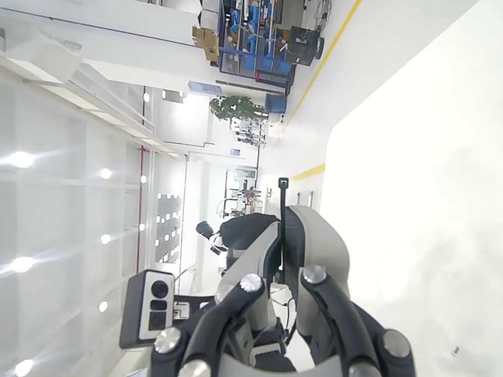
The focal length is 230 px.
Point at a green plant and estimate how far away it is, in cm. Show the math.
Location: (225, 107)
Opposite edges: (210, 107), (261, 107)
Apparent size = 261 − 210 = 51 px
Real size ≈ 118.1 cm
Distance = focal length × real size ÷ apparent size = 230 × 118.1 ÷ 51 = 532.6 cm
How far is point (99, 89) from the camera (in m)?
4.76
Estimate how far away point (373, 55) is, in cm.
175.2
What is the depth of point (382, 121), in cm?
40.7
